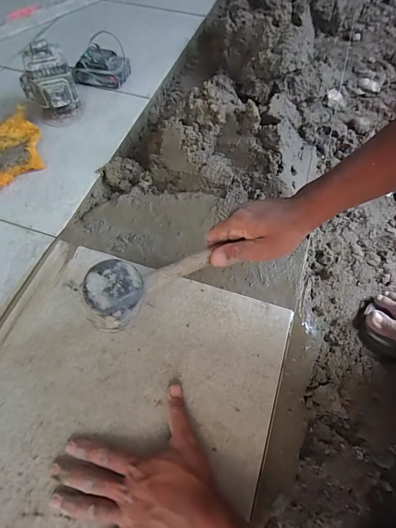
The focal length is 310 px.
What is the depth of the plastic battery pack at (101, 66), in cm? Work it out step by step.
Endpoints: (78, 59), (126, 80)
True size ≈ 12.1 cm
Size in pixels = √((126 - 78)² + (80 - 59)²) = 52 px
Distance from the camera = focal length × true size / size in pixels = 310 × 12.1 / 52 = 72.1 cm
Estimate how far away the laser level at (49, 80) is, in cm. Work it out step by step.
Endpoints: (34, 41), (61, 120)
True size ≈ 16.9 cm
Size in pixels = √((61 - 34)² + (120 - 41)²) = 83 px
Distance from the camera = focal length × true size / size in pixels = 310 × 16.9 / 83 = 63.1 cm
